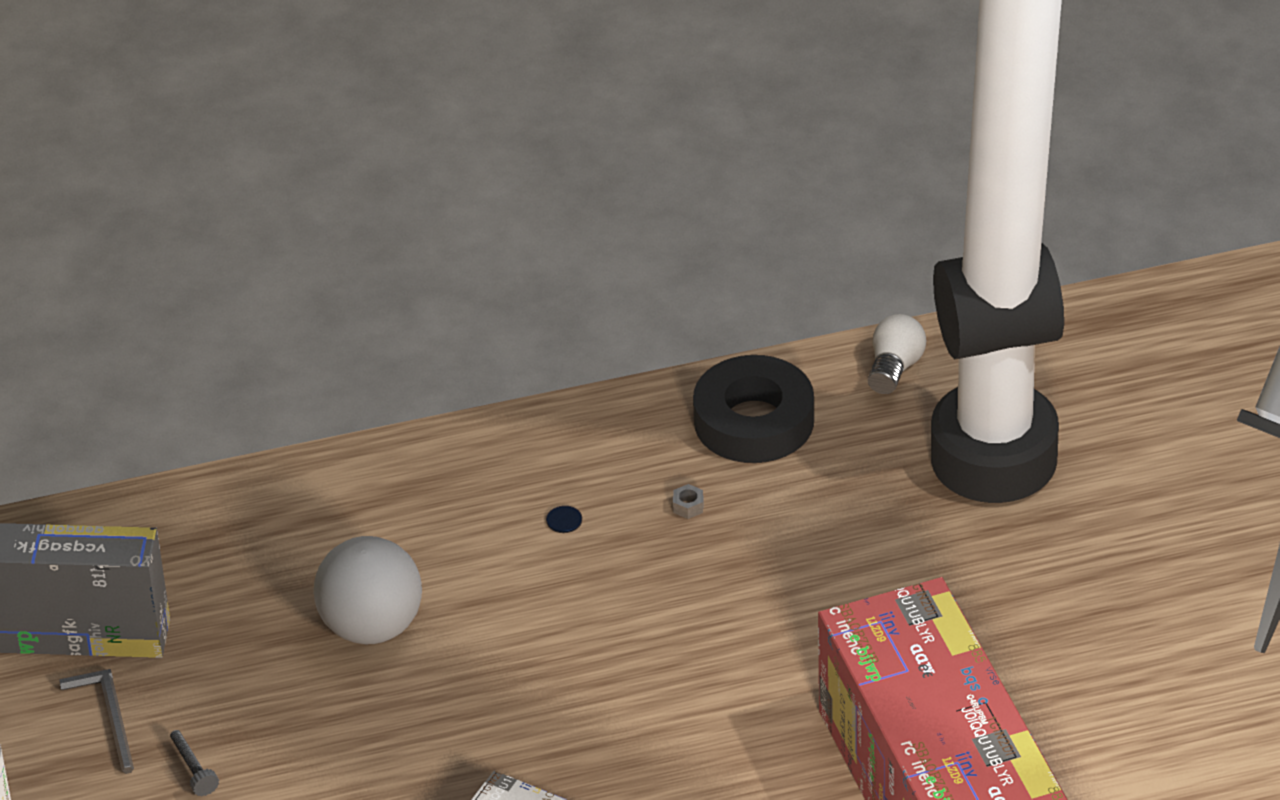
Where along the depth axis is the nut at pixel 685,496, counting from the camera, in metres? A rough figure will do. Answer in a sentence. From the lens, the nut at pixel 685,496 is about 2.5 meters away.
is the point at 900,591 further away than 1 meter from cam yes
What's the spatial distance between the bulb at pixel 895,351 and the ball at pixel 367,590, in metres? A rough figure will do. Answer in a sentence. The segment joining the bulb at pixel 895,351 and the ball at pixel 367,590 has a length of 0.3 meters.
